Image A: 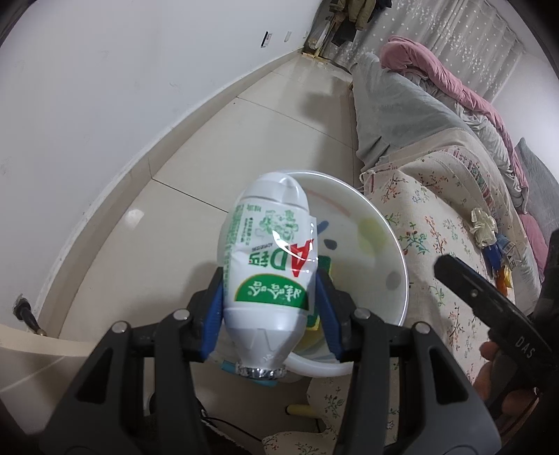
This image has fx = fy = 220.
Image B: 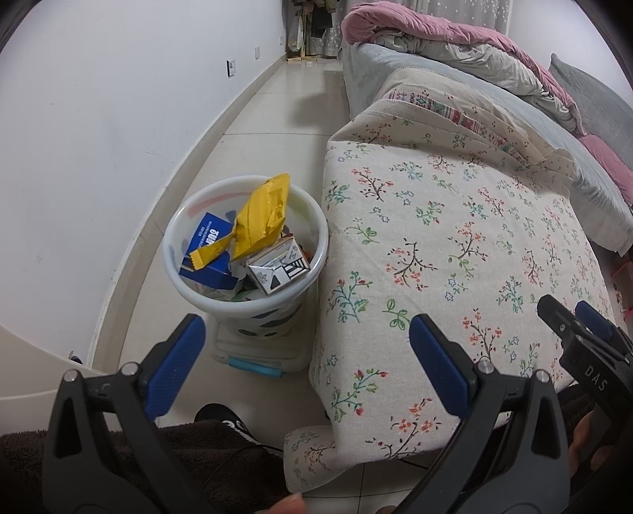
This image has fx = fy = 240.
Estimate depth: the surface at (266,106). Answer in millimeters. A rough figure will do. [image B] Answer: about 1158 millimetres
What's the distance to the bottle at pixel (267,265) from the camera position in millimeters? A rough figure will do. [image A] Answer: about 105 millimetres
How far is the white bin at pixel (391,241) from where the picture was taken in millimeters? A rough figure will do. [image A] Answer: about 207 millimetres
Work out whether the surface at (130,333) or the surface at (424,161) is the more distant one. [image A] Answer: the surface at (424,161)
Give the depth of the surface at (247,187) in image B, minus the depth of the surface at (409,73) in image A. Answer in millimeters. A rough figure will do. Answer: -333 millimetres
